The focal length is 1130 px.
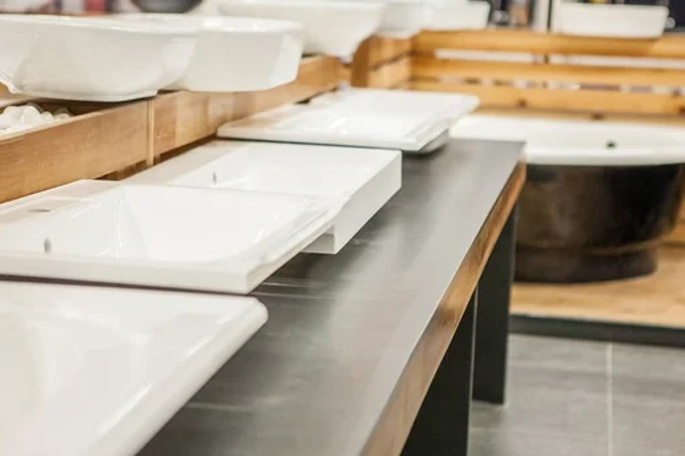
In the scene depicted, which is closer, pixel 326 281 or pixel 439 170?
pixel 326 281

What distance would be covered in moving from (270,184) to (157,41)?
0.35m

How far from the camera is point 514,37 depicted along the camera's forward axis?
5.43m

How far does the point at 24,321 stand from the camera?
3.72ft

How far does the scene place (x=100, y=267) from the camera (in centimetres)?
127

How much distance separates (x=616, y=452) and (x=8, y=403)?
7.44 feet

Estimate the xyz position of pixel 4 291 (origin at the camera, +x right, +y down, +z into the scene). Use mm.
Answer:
(-359, 68, 1200)

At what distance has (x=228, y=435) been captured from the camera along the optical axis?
1049mm

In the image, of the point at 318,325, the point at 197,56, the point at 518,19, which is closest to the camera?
the point at 318,325

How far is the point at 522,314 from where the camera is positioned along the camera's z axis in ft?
13.2

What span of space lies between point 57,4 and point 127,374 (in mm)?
4691

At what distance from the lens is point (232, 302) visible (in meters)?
1.17

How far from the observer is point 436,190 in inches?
95.5

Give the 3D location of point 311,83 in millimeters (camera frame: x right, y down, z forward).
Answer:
(-86, -409, 3186)

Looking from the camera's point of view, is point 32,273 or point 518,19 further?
point 518,19

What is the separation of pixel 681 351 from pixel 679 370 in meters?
0.21

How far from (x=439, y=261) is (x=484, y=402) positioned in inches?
66.1

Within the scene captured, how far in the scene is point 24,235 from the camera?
56.2 inches

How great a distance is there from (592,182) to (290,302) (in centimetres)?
305

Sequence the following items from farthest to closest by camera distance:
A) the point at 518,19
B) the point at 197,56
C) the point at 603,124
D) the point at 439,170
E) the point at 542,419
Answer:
the point at 518,19 > the point at 603,124 > the point at 542,419 > the point at 439,170 > the point at 197,56

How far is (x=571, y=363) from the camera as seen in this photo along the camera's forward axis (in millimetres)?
3740

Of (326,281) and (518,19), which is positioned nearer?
(326,281)

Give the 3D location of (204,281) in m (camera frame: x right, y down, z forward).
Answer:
(-0.15, 0.06, 1.25)
